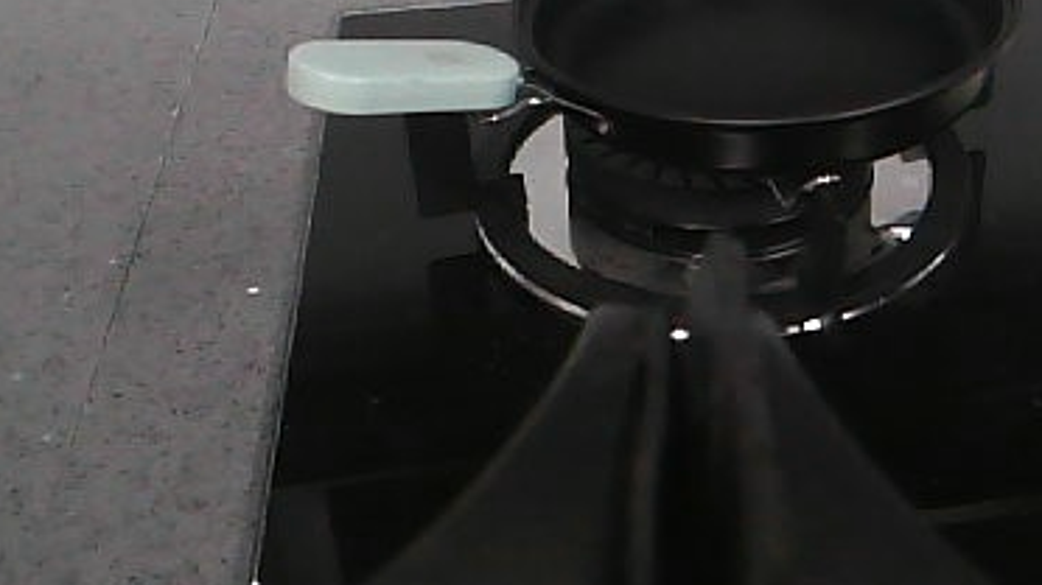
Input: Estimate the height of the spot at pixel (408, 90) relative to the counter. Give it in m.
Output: 0.108 meters.
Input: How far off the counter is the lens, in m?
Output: 0.291 meters.
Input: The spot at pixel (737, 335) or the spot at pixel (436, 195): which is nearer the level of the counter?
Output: The spot at pixel (436, 195).
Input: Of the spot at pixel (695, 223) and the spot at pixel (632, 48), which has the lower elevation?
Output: The spot at pixel (695, 223).
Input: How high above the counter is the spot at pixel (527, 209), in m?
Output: 0.016 meters.
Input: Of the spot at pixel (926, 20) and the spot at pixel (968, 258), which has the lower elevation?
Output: The spot at pixel (968, 258).
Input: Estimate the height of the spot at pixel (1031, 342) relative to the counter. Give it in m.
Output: 0.000 meters.
